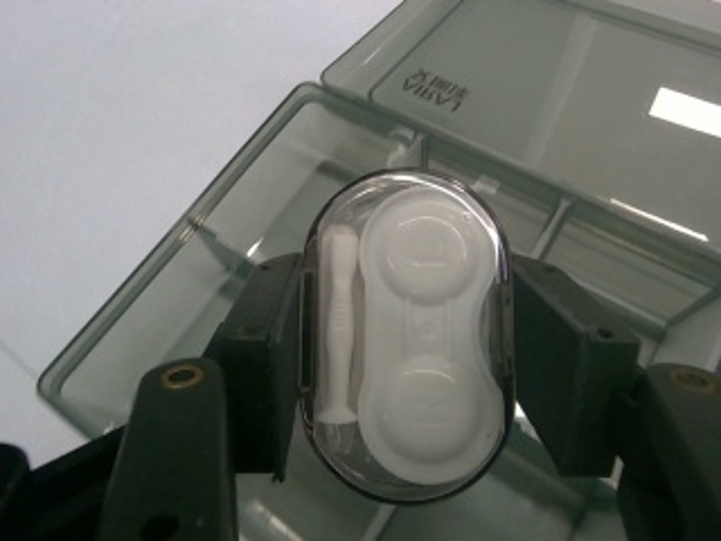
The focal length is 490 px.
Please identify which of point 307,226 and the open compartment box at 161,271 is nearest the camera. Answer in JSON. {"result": "open compartment box at 161,271"}
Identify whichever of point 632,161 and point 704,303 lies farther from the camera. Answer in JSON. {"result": "point 632,161"}
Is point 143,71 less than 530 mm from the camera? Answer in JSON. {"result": true}
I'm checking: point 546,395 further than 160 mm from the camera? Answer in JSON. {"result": false}
